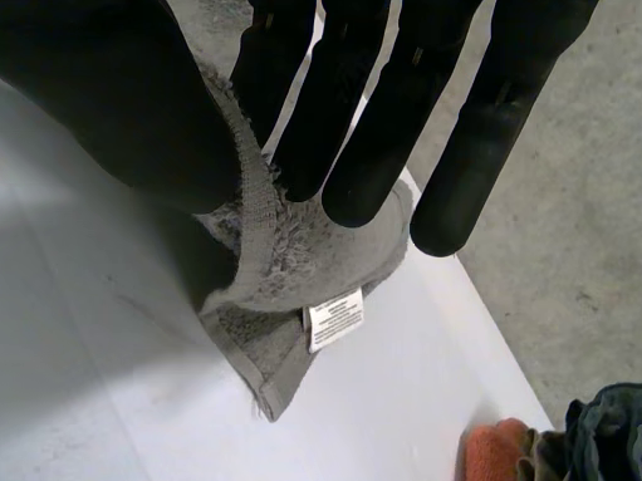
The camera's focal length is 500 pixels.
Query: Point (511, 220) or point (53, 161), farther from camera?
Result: point (511, 220)
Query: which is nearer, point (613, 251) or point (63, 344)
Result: point (63, 344)
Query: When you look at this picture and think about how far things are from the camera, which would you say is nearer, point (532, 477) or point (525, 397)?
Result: point (532, 477)
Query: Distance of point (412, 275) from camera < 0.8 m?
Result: yes
